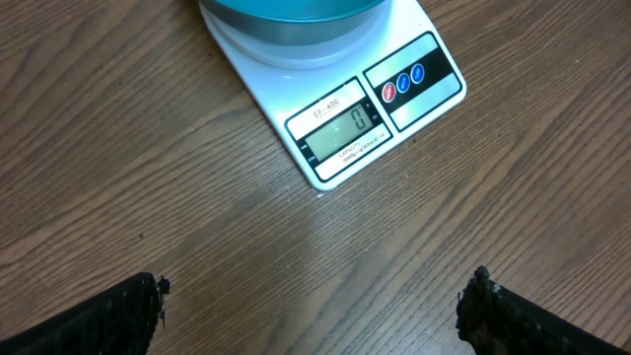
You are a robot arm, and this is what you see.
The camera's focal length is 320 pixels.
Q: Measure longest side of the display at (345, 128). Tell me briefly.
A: The actual length of the display at (345, 128) is close to 52 mm.
